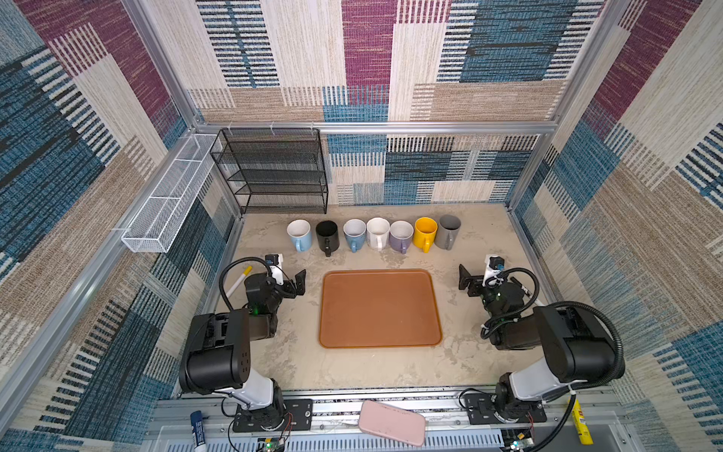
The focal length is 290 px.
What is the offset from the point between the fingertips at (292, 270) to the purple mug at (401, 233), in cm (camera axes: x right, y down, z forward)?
38.0, -12.2, 15.4
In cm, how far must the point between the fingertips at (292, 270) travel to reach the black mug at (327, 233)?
18.0
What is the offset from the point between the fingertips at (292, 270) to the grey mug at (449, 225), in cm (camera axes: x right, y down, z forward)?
54.1, -15.0, 6.8
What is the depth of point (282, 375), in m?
0.82
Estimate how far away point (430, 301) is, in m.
0.95
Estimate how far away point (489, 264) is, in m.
0.80
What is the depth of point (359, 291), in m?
0.97
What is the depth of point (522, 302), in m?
0.69
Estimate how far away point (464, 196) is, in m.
1.25
